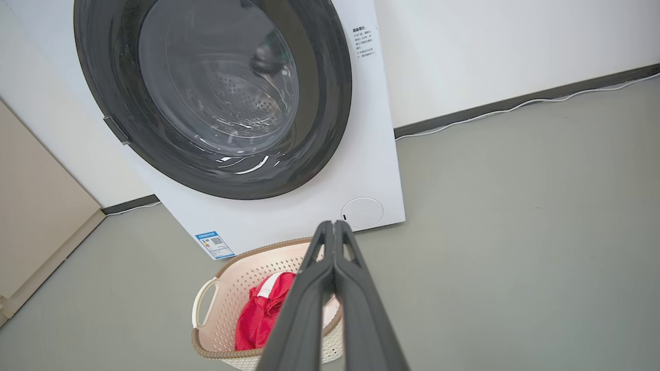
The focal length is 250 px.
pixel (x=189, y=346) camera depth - 58.6 centimetres.
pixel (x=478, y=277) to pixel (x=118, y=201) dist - 160.2 centimetres.
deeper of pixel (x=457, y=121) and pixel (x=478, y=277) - Pixel (x=457, y=121).
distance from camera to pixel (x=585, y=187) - 59.2 centimetres.
